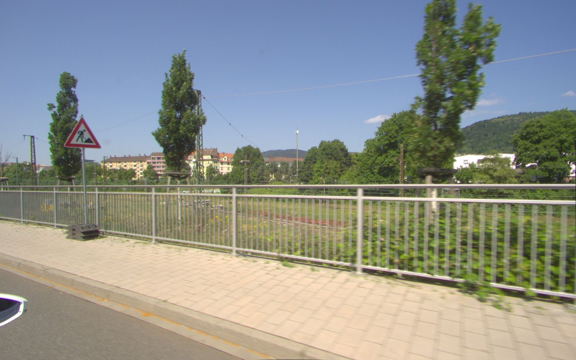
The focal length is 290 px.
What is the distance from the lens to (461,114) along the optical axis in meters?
4.80

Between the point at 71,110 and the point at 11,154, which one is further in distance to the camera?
the point at 11,154

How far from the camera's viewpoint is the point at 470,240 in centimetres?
418

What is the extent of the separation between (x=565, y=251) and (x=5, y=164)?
22.8m

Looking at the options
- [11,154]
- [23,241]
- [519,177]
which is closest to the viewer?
[23,241]

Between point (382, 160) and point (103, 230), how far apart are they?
250ft

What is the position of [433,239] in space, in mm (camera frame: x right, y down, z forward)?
(2414, 868, 4891)

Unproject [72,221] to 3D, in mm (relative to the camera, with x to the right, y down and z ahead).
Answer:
(-6651, 1063, 9073)

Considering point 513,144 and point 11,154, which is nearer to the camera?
point 11,154

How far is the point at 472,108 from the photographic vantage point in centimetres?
494

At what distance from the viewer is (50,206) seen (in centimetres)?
958

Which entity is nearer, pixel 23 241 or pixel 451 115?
pixel 451 115

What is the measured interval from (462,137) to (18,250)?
29.9ft

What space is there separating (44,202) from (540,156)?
7997cm

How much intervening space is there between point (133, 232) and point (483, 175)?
75.8 meters

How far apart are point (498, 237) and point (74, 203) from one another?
404 inches

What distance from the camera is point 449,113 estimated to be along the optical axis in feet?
15.9

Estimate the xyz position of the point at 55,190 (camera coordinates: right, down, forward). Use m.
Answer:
(-7.36, 0.16, 9.32)

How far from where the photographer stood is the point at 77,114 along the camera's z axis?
12.6 m

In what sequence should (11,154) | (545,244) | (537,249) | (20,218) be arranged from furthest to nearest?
(11,154), (20,218), (537,249), (545,244)

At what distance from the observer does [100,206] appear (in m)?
8.05

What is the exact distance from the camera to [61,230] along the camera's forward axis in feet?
28.7

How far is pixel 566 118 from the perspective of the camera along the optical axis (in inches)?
2409
